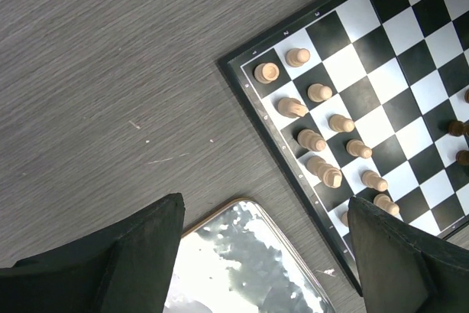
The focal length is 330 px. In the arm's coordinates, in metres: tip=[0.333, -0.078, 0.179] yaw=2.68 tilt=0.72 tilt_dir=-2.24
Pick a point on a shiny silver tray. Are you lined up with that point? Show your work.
Shiny silver tray: pixel (247, 297)
Where the gripper would land, going straight down: (235, 150)
Offset right in the picture: about 0.009 m
Offset up in the picture: about -0.153 m
Picture right, in the arm's axes = (cos(yaw), sin(yaw)) = (cos(2.68), sin(2.68)) = (-0.895, 0.445)
Picture up, in the arm's axes = (-sin(yaw), cos(yaw)) = (-0.445, -0.895)
Move = offset right * picture right + offset up * picture up = 0.009 * (-0.895, 0.445) + (-0.153) * (-0.445, -0.895) = (0.060, 0.141) m
New position = tip + move = (0.333, -0.078) + (0.060, 0.141) = (0.393, 0.063) m
Distance to move = sqrt(0.060^2 + 0.141^2) = 0.153 m
Lined up (within 0.02 m)? 0.153 >= 0.02, so no
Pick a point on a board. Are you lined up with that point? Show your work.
Board: pixel (397, 34)
Where the gripper would land, going straight down: (235, 150)
Offset right in the picture: about 0.146 m
Offset up in the picture: about 0.105 m
Picture right, in the arm's axes = (cos(yaw), sin(yaw)) = (cos(2.68), sin(2.68)) = (-0.895, 0.445)
Picture up, in the arm's axes = (-sin(yaw), cos(yaw)) = (-0.445, -0.895)
Move = offset right * picture right + offset up * picture up = 0.146 * (-0.895, 0.445) + 0.105 * (-0.445, -0.895) = (-0.177, -0.029) m
New position = tip + move = (0.333, -0.078) + (-0.177, -0.029) = (0.156, -0.107) m
Distance to move = sqrt((-0.177)^2 + (-0.029)^2) = 0.179 m
Lined up (within 0.02 m)? 0.179 >= 0.02, so no
